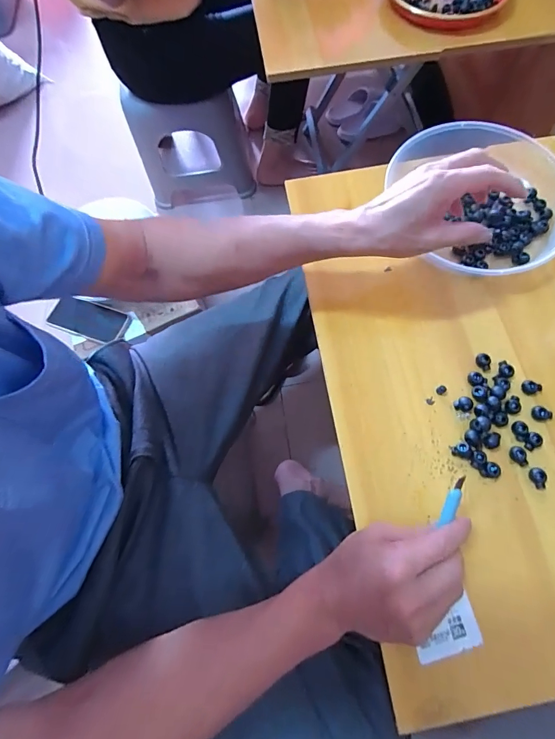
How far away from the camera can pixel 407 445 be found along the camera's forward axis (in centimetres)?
39.8

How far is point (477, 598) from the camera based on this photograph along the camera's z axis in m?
0.358

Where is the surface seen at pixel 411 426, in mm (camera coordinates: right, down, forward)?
(148, 58, 402)

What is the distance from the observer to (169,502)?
19.69 inches

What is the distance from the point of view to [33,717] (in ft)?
1.095

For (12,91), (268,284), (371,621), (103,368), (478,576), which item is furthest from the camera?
(12,91)

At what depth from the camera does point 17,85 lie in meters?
1.336

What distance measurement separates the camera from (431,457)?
39.0cm

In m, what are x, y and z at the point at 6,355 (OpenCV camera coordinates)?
(-0.193, -0.013, 0.293)

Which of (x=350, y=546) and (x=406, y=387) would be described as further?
(x=406, y=387)

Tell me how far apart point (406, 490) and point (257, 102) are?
1.241 m

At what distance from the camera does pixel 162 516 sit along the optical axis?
49.3 cm

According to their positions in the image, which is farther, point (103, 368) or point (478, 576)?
point (103, 368)

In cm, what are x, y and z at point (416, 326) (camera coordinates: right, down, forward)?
(16.7, -5.4, 42.8)

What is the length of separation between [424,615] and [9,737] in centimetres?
31.5

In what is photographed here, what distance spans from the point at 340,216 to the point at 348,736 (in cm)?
51.3

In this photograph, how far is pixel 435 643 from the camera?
1.144 feet

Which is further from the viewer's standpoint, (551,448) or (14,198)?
(551,448)

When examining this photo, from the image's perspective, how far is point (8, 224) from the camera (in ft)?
0.882

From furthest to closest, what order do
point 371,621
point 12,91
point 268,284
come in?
point 12,91
point 268,284
point 371,621

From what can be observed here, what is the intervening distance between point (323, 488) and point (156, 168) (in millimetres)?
962

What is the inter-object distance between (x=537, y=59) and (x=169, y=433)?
136.1 cm

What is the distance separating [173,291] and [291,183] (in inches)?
9.82
